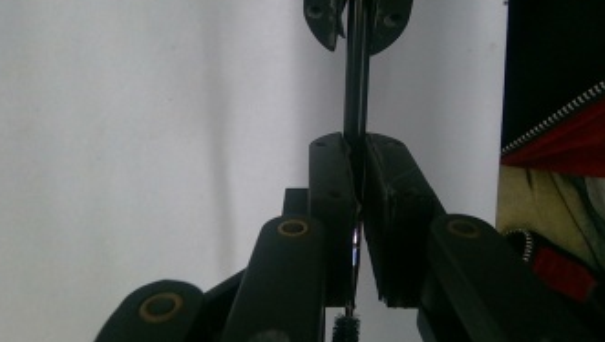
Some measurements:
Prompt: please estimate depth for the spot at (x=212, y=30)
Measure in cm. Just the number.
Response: 15.7

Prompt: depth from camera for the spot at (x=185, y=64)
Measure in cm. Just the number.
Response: 15.8

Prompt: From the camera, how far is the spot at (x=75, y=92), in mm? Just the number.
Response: 154

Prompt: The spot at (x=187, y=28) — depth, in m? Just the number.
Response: 0.155

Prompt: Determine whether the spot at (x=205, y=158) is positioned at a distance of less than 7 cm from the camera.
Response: no

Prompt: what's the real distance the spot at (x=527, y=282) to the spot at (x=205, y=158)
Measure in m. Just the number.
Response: 0.131

